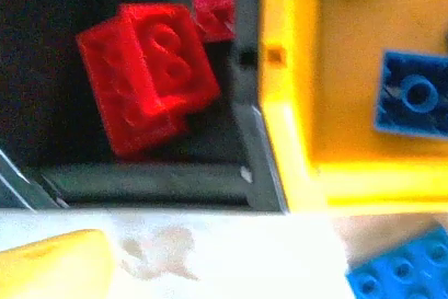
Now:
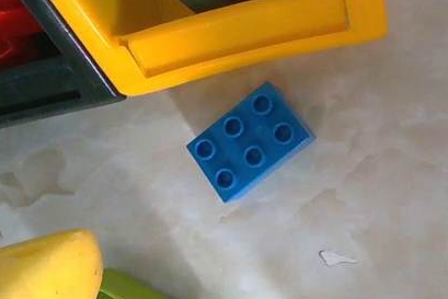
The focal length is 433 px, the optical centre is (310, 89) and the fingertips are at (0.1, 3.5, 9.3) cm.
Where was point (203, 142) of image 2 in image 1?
[369, 281]
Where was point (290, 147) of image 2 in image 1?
out of view
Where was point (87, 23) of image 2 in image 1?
[296, 160]
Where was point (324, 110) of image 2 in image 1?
out of view
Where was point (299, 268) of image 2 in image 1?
out of view
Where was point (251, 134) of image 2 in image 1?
[420, 282]
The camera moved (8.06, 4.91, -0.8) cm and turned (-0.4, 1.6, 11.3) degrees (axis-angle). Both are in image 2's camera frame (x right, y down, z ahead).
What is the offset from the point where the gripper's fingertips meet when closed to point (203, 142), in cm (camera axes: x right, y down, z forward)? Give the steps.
Match in image 1: (369, 281)
Lens distortion: small
Corrected for the turn = (369, 281) rotated by (0.4, -1.6, -11.3) degrees = (392, 263)
Disparity in x = 392 − 203 = 189 px
Pixels from centre = 392 − 310 = 82 px
Depth = (focal length × move right − pixels from centre × move ahead) / disparity = (433 × 8.06 − 82 × (-0.8)) / 189 = (3489.98 − (-65.6)) / 189 = 3555.58 / 189 = 18.8 cm
Right of the camera = (x − centre x) × depth / focal length = (203 − 310) × 18.8 / 433 = -4.6 cm
Down from the camera = (y − centre y) × depth / focal length = (142 − 89) × 18.8 / 433 = 2.3 cm
Offset = (right, down, depth) − fingertips = (-4.6, 2.3, 18.8) − (0.1, 3.5, 9.3) = (-4.7, -1.2, 9.5) cm
Between the fingers? no
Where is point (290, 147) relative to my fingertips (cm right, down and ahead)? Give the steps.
Match in image 1: out of view, so can't triangulate
Depth ≈ 18.6 cm
Right of the camera = (x − centre x) × depth / focal length = (290 − 310) × 18.6 / 433 = -0.9 cm
Down from the camera = (y − centre y) × depth / focal length = (147 − 89) × 18.6 / 433 = 2.5 cm
Offset = (right, down, depth) − fingertips = (-0.9, 2.5, 18.6) − (0.1, 3.5, 9.3) = (-1.0, -1.0, 9.3) cm
Between the fingers? no
